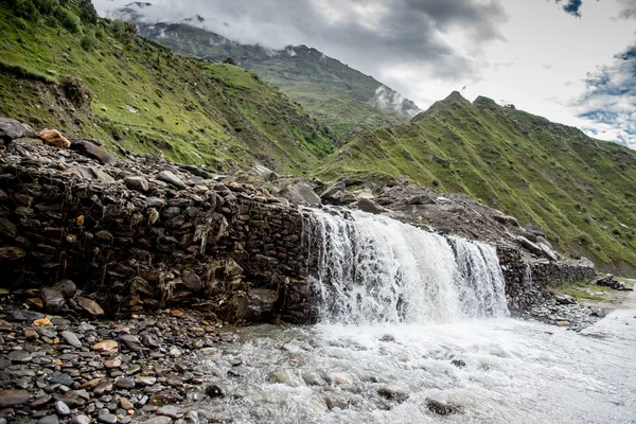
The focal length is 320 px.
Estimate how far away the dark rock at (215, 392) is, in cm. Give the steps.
Opposite edges: (204, 391), (223, 392)
True size ≈ 37.4 cm
Size in pixels = sqrt((223 - 204)^2 + (392 - 391)^2) = 19 px
Depth = focal length * true size / size in pixels = 320 * 37.4 / 19 = 629.9 cm
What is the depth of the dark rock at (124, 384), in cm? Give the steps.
Opposite edges: (114, 381), (135, 384)
True size ≈ 38.6 cm
Size in pixels = sqrt((135 - 114)^2 + (384 - 381)^2) = 21 px
Depth = focal length * true size / size in pixels = 320 * 38.6 / 21 = 588.2 cm
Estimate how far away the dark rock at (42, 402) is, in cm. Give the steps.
Opposite edges: (29, 405), (52, 396)
True size ≈ 38.6 cm
Size in pixels = sqrt((52 - 29)^2 + (405 - 396)^2) = 25 px
Depth = focal length * true size / size in pixels = 320 * 38.6 / 25 = 494.1 cm
